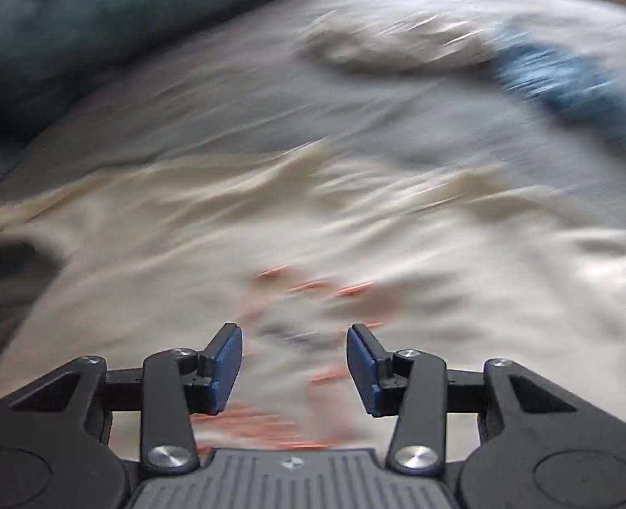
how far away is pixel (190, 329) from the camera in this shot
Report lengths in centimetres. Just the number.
31.1
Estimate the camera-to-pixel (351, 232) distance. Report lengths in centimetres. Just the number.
36.2
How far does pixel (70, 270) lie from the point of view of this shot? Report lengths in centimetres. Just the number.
37.5
